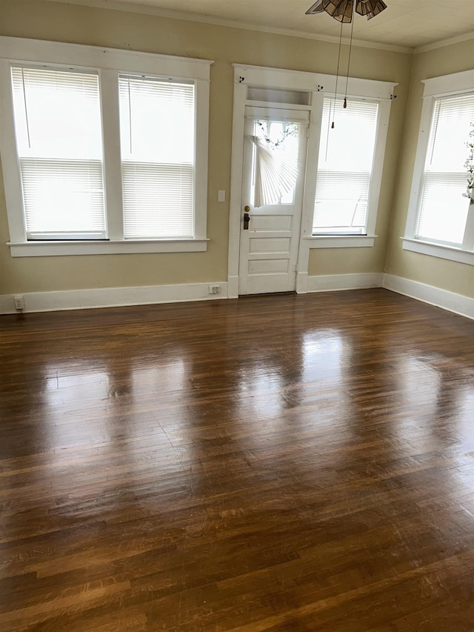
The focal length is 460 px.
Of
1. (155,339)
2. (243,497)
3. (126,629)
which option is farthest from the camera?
(155,339)

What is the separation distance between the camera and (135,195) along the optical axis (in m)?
4.98

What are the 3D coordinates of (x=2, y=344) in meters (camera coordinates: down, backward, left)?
(0.25, -4.00, 2.04)

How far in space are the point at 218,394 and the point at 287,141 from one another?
11.5 ft

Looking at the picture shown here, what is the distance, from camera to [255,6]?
436 centimetres

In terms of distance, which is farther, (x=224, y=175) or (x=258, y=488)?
(x=224, y=175)

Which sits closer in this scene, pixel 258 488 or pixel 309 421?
pixel 258 488

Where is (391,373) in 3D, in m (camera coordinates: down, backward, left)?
(0.47, -3.70, -1.24)

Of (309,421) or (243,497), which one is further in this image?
(309,421)

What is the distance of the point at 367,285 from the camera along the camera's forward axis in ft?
21.1

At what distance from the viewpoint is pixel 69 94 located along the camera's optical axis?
4.47m

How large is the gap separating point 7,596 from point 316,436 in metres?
1.76

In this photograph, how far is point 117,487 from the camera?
7.52 feet

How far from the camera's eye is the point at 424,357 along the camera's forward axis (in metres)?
4.05

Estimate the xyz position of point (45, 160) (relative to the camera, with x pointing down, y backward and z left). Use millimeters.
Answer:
(-1544, -4562, 1900)

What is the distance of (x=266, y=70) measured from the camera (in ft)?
16.7

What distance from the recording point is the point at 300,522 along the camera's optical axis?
6.93 ft

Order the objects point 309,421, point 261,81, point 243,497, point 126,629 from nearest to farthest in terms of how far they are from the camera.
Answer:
point 126,629 < point 243,497 < point 309,421 < point 261,81

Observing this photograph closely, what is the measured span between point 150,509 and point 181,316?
116 inches

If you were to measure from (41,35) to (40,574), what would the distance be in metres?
4.50

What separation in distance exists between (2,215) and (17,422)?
2.58 m

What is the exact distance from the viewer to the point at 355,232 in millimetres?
6168

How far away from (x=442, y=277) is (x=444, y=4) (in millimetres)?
2812
